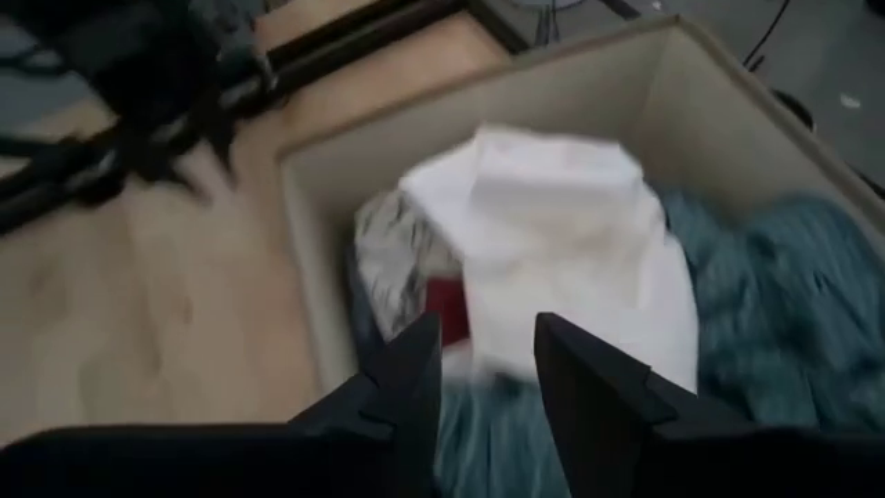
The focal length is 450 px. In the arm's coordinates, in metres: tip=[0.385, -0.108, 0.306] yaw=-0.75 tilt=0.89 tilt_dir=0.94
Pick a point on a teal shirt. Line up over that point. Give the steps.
Teal shirt: at (788, 305)
Going straight down, the gripper lands at: (503, 419)
Gap right in the image ≈ 0.153 m
Gap up in the image ≈ 0.055 m
Image right, in the arm's axes = (cos(yaw), sin(yaw)) = (cos(-0.75), sin(-0.75)) = (0.732, -0.682)
Image up, in the arm's axes = (-sin(yaw), cos(yaw)) = (0.682, 0.732)
Move = gap right × image right + gap up × image up = 0.153 × (0.732, -0.682) + 0.055 × (0.682, 0.732) = (0.150, -0.064) m
Goal = tip + move = (0.385, -0.108) + (0.150, -0.064) = (0.535, -0.172) m
Length of the move = √(0.150² + (-0.064)²) = 0.163 m
Lined up before the move (within 0.02 m)? 0.163 ≥ 0.02, so no
